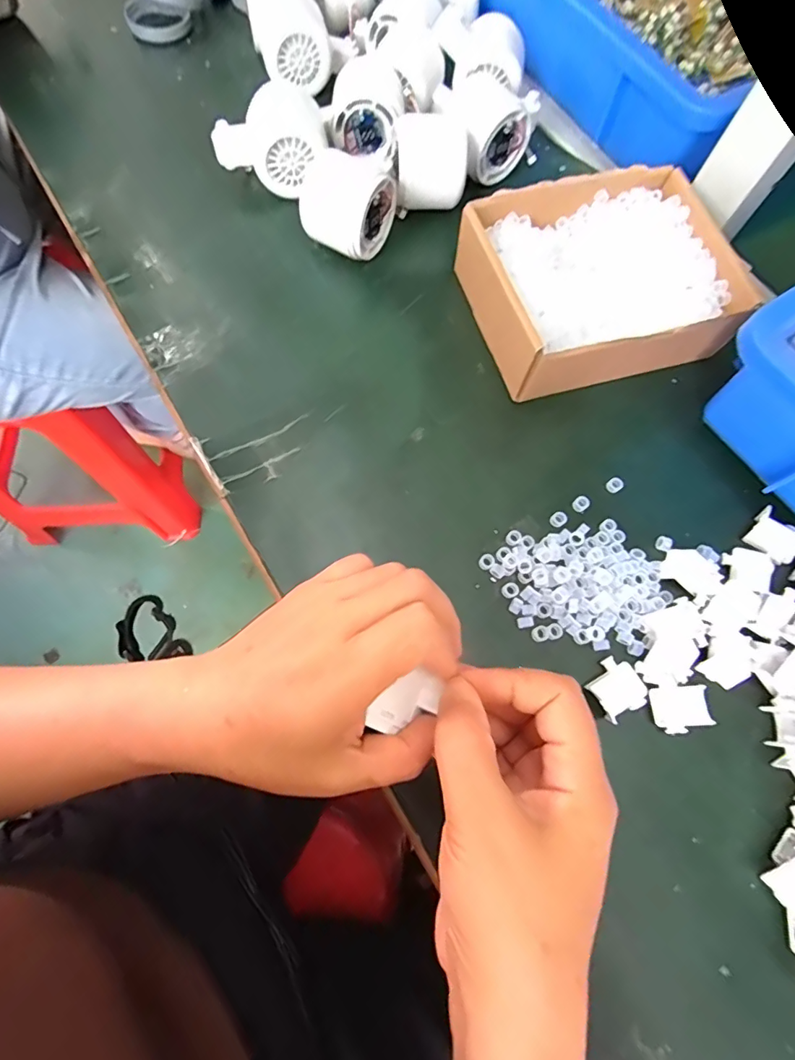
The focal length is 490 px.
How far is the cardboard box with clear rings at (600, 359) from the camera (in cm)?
35.0
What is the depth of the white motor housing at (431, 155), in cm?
37.7
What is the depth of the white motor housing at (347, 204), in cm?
35.8
